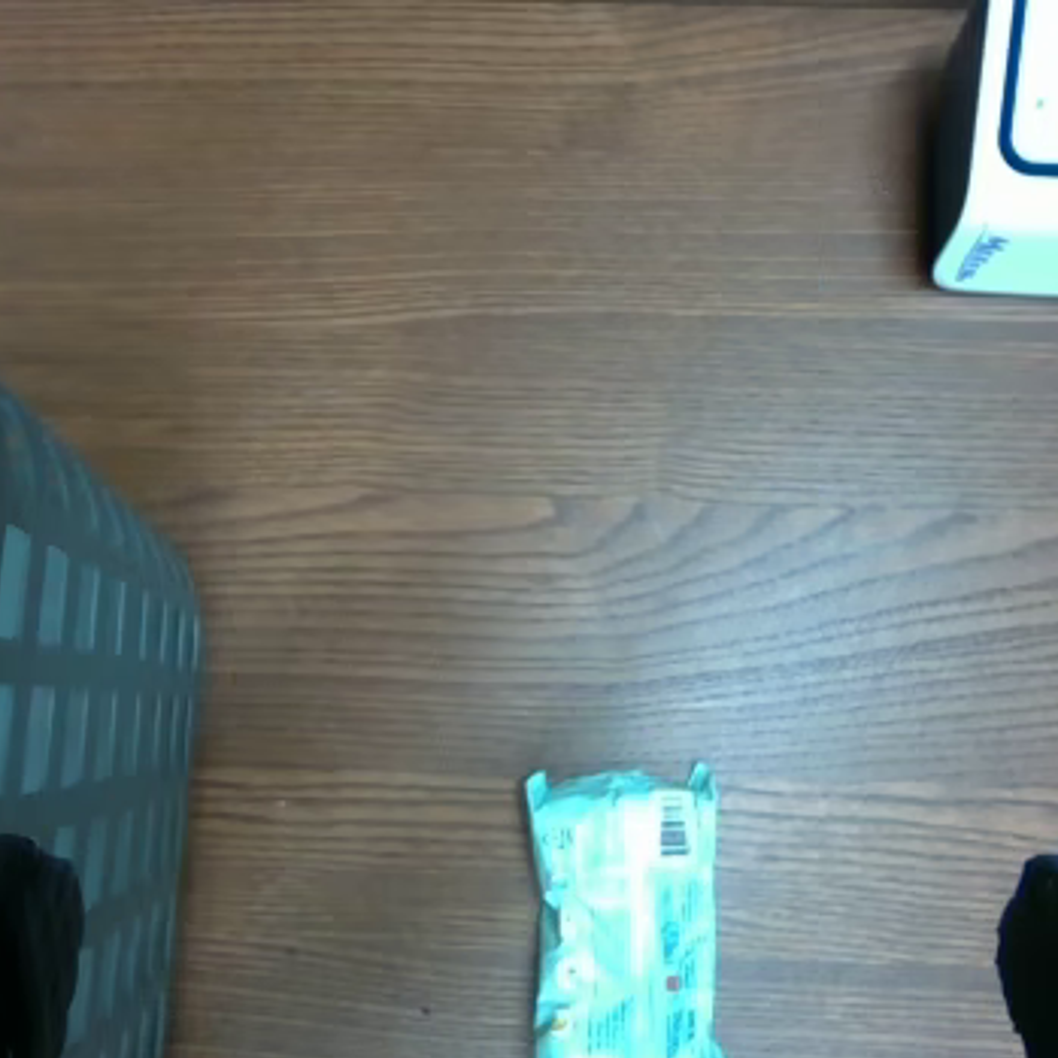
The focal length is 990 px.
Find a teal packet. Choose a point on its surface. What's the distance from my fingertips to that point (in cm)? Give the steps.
Where the fingertips would meet: at (522, 898), depth ≈ 9.5 cm
Teal packet: at (619, 823), depth ≈ 39.4 cm
Forward = object depth − fingertip depth = 39.4 − 9.5 = 29.9 cm
Right of the fingertips ≈ 3.6 cm
Down from the fingertips ≈ 7.5 cm
Distance = √(forward² + right² + down²) = √(29.9² + 3.6² + 7.5²) = 31.0 cm
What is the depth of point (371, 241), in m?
0.464
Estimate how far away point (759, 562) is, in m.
0.433
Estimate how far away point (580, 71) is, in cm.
47.8
